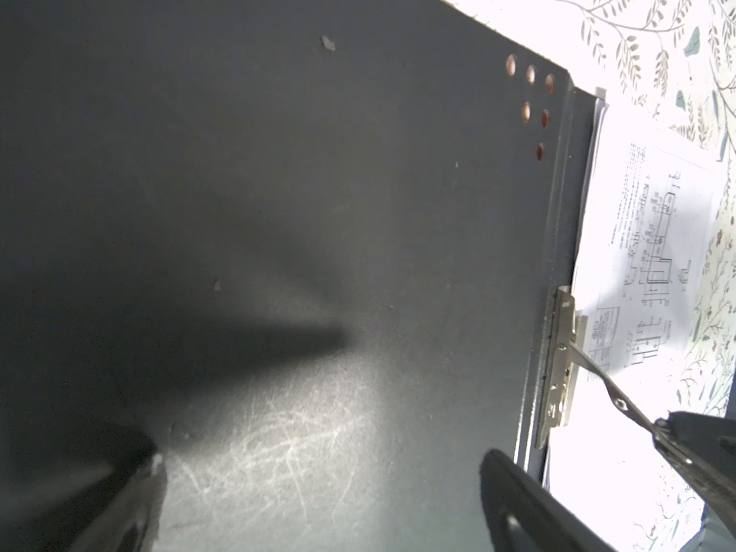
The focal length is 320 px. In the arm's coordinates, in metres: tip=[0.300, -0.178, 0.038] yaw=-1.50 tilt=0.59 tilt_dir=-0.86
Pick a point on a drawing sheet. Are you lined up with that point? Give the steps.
Drawing sheet: pixel (657, 183)
Going straight down, the gripper lands at: (288, 432)
Offset right in the picture ~ 0.287 m
Offset up in the picture ~ 0.102 m
Picture right, in the arm's axes = (cos(yaw), sin(yaw)) = (cos(-1.50), sin(-1.50)) = (0.071, -0.997)
Picture up, in the arm's axes = (-sin(yaw), cos(yaw)) = (0.997, 0.071)
Move = offset right * picture right + offset up * picture up = 0.287 * (0.071, -0.997) + 0.102 * (0.997, 0.071) = (0.122, -0.279) m
Goal = tip + move = (0.300, -0.178) + (0.122, -0.279) = (0.422, -0.457) m
Distance to move = sqrt(0.122**2 + (-0.279)**2) = 0.305 m
Lined up (within 0.02 m)? 0.305 >= 0.02, so no
